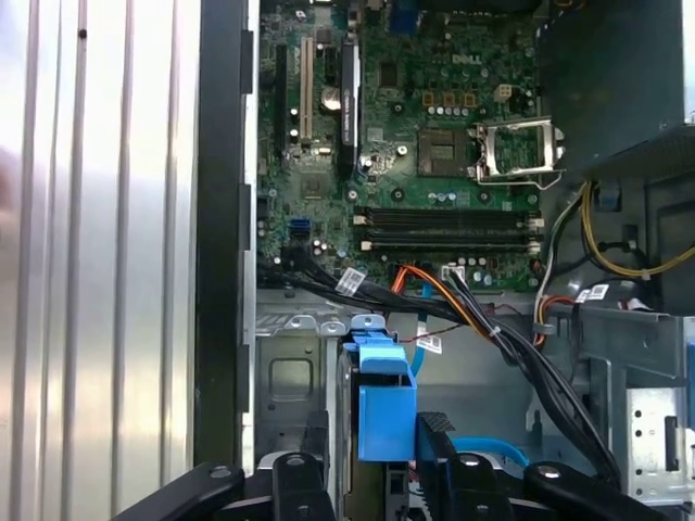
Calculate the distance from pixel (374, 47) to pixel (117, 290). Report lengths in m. about 0.302 meters
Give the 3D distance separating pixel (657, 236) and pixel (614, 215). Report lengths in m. about 0.039 meters
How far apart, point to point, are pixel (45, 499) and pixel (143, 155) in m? about 0.297 meters
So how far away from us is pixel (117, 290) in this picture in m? about 0.362 meters
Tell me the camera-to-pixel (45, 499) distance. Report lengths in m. about 0.349 meters
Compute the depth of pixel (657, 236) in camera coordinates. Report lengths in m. about 0.378 meters
